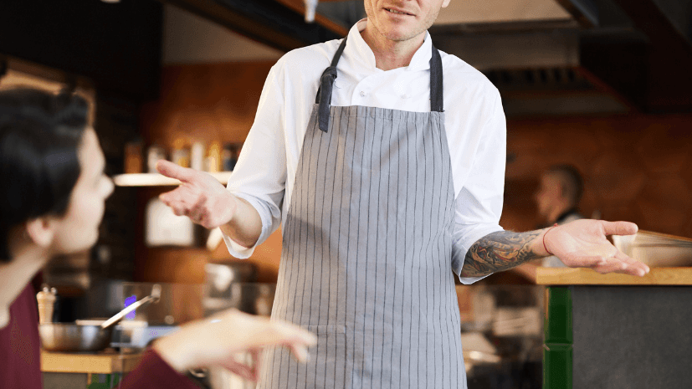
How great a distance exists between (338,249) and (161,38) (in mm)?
5344

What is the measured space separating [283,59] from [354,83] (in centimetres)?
14

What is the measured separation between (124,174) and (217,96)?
815 millimetres

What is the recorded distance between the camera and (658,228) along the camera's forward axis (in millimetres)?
5596

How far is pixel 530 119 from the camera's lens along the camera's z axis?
5935mm

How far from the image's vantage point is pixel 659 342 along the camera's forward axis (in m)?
2.51

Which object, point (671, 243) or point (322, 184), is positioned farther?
point (671, 243)

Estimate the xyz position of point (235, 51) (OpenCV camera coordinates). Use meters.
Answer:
(-0.76, -0.99, 6.45)

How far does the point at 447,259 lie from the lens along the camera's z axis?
65.1 inches

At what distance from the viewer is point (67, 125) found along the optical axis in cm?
90

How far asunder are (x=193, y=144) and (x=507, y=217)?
7.02ft

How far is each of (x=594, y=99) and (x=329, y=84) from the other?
162 inches

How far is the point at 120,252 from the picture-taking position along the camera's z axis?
625 centimetres

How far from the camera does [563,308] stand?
102 inches

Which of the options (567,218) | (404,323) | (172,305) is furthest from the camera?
(567,218)

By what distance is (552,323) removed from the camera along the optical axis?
103 inches

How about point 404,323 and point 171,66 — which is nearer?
point 404,323

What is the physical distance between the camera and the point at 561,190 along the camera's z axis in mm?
5186

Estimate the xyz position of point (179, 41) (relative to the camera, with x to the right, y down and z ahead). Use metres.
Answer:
(-1.17, -1.08, 6.61)

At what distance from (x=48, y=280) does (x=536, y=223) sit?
303 cm

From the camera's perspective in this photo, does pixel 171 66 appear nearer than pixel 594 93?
No

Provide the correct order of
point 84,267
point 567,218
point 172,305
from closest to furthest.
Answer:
point 172,305, point 567,218, point 84,267

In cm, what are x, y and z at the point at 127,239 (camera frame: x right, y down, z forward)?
(-146, 30, 631)
